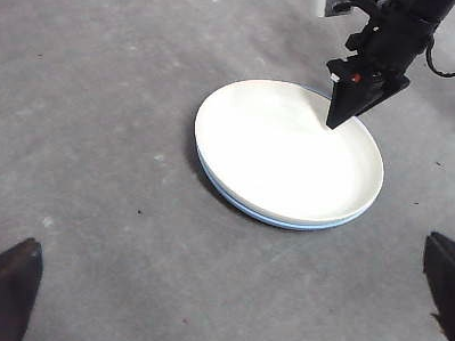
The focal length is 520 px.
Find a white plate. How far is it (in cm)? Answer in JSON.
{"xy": [297, 173], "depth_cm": 53.9}
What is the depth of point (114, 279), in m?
0.434
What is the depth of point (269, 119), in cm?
58.6
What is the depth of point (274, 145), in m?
0.561
